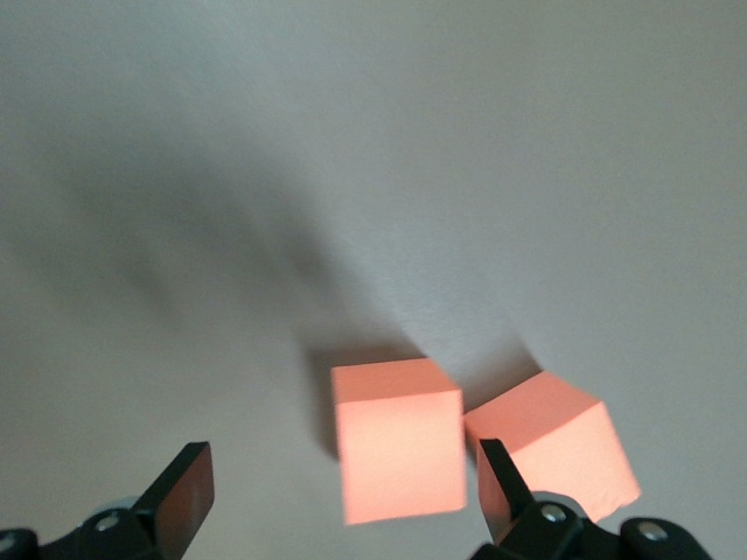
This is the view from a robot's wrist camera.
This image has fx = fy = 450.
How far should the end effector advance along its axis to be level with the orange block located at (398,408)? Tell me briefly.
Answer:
Something like 5.6 centimeters.
